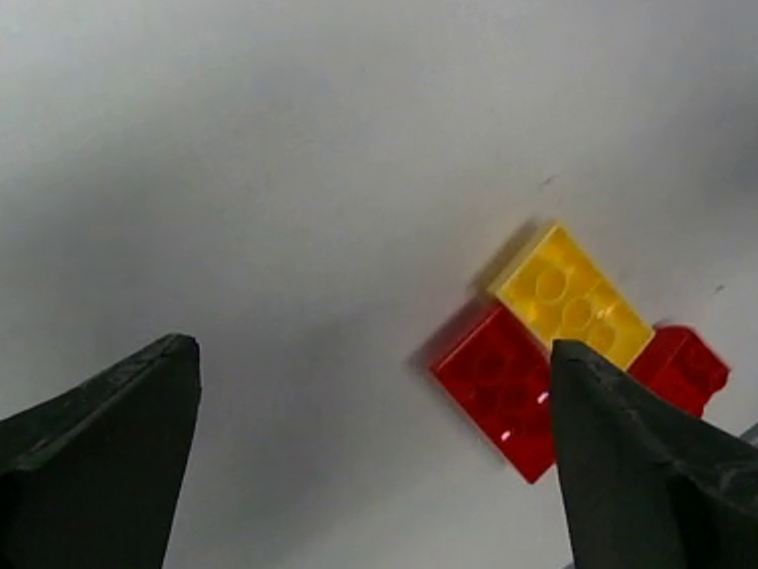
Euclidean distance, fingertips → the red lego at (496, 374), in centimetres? 11.7 centimetres.
